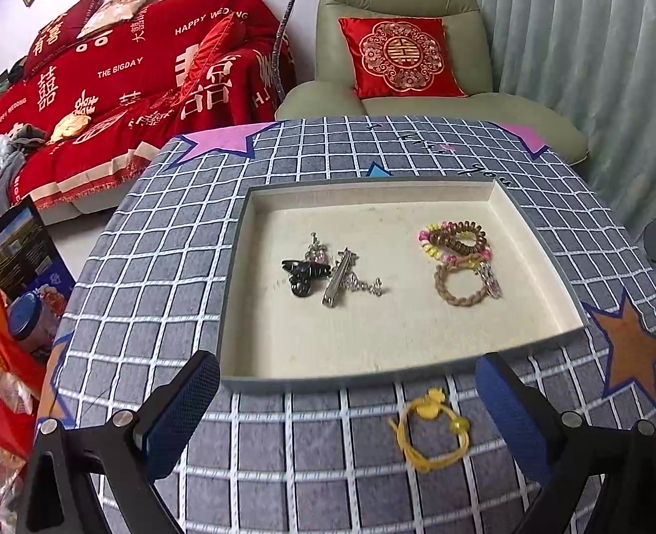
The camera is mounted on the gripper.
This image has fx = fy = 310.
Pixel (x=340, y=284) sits 10 in from the camera.
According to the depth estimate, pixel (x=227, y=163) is 17 in from the camera.
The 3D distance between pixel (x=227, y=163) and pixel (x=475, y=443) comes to 18 in.
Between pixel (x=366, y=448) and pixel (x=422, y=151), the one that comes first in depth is pixel (x=366, y=448).
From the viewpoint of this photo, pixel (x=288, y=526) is 6 in away.
